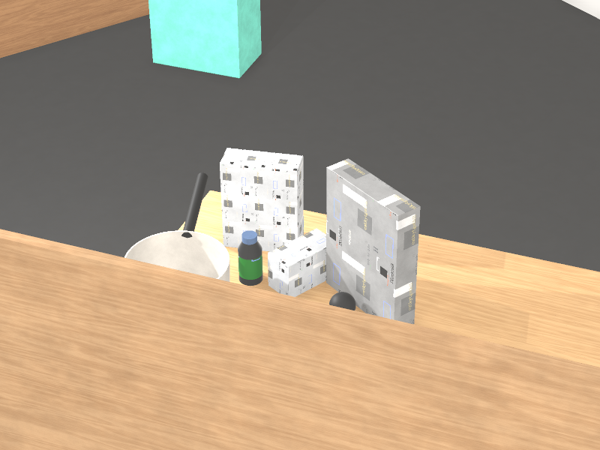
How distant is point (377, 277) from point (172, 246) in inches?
16.42

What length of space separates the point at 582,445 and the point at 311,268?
0.949 m

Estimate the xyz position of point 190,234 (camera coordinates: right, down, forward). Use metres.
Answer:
(-0.211, 0.018, 2.653)

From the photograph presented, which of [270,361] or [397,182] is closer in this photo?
[270,361]

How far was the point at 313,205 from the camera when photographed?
15.012ft

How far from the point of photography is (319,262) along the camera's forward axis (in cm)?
267.0

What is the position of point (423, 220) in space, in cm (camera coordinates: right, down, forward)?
(40.5, -1.4, 449.8)

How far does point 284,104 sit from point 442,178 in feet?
2.477

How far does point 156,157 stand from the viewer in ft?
15.871

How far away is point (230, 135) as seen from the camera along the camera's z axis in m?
4.958

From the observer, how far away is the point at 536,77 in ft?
17.397

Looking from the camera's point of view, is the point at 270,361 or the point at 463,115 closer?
the point at 270,361

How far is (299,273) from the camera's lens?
264.4 centimetres

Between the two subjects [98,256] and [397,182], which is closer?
[98,256]

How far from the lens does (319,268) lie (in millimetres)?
2680

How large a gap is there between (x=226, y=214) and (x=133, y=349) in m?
0.777

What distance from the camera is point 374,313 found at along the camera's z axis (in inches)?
102.26
